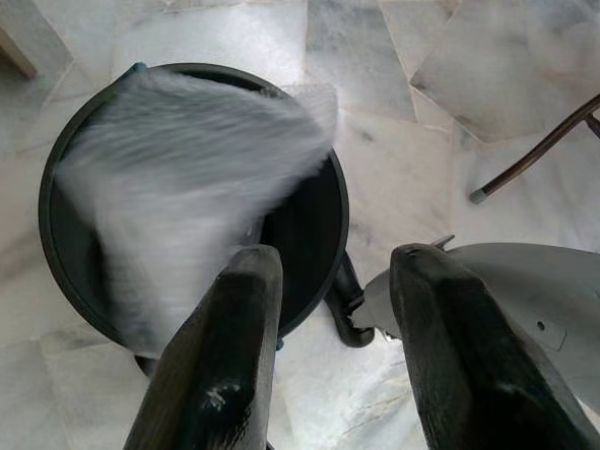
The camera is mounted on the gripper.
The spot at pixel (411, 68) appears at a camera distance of 798 millimetres.
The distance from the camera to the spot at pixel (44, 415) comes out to 590 millimetres.
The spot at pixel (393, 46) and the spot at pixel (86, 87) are 544 millimetres apart.
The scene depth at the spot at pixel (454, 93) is 826 millimetres.
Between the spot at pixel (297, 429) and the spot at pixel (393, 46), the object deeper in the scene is the spot at pixel (393, 46).
